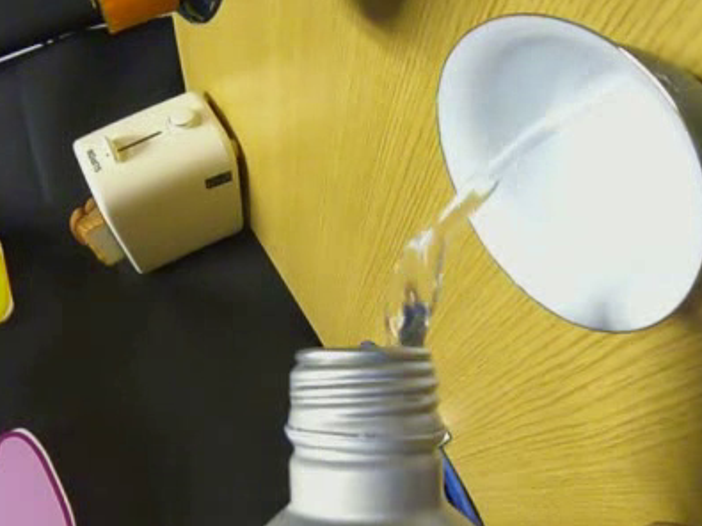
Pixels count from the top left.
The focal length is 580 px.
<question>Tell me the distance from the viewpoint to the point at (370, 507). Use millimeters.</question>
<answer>84 millimeters</answer>
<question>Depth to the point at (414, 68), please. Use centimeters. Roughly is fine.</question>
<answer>25 centimeters</answer>
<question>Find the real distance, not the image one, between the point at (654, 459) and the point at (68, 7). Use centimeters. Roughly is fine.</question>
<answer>80 centimeters</answer>
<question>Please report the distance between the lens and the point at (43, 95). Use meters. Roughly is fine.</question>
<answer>0.59 meters</answer>
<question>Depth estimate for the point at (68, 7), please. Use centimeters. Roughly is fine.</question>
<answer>61 centimeters</answer>
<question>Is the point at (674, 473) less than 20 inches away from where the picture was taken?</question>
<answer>yes</answer>
